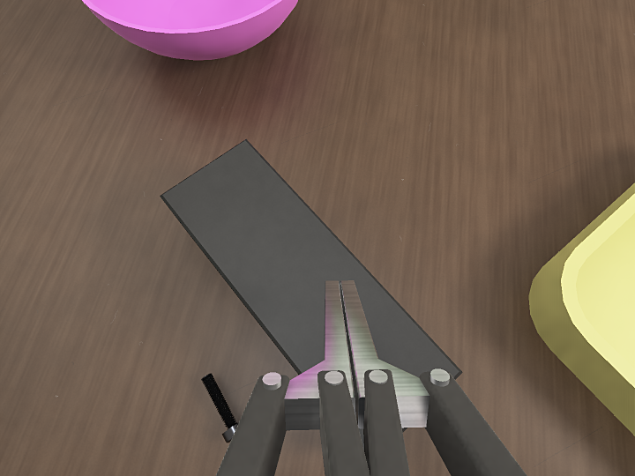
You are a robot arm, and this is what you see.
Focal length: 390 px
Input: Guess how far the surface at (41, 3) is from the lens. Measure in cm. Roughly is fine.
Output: 31
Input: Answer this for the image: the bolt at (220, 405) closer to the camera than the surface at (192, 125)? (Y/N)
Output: Y
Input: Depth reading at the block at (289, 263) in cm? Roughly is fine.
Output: 18
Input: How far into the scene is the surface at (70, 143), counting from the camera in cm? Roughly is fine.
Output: 26
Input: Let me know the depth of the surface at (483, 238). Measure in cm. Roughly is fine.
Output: 23
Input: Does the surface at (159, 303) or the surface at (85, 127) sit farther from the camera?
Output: surface at (85, 127)
